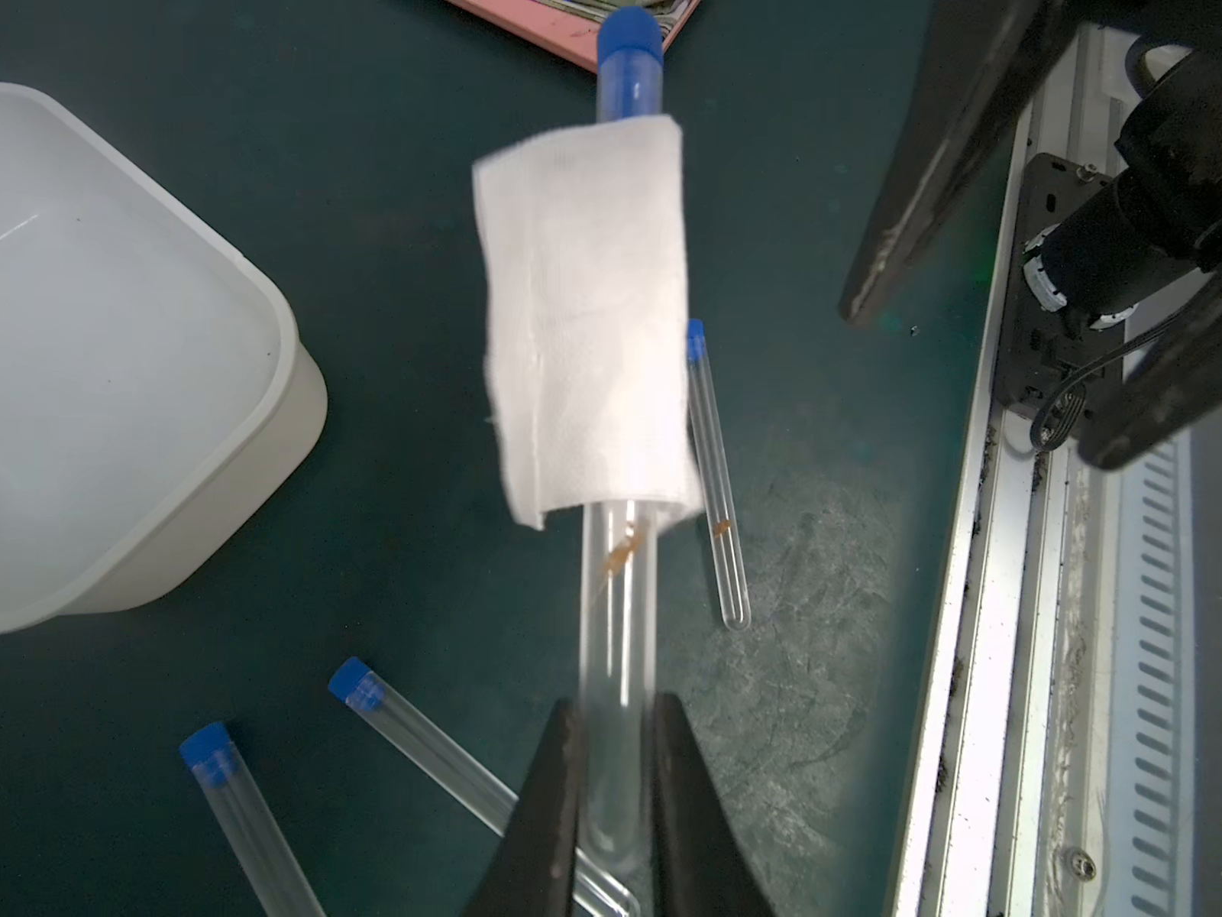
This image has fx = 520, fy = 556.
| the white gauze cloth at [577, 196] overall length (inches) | 2.5 |
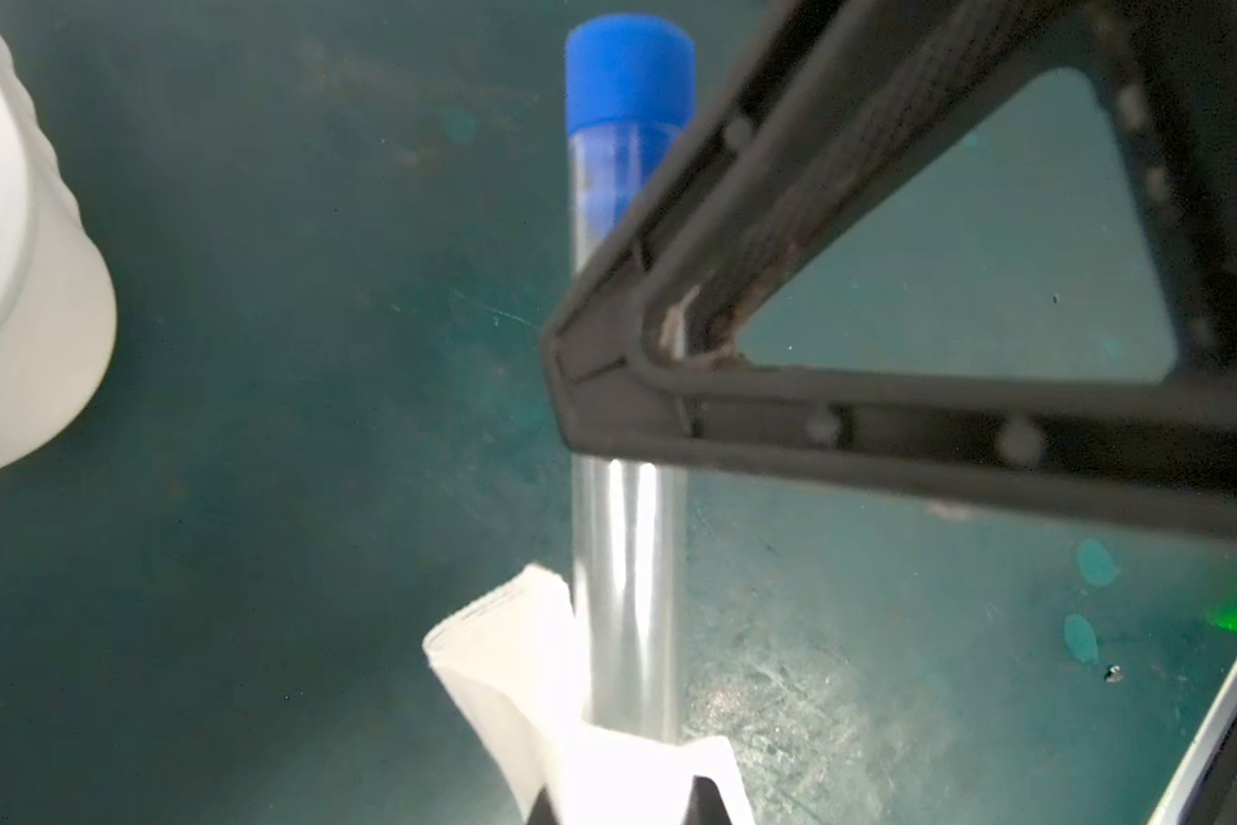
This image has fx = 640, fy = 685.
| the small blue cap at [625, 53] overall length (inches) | 0.6 |
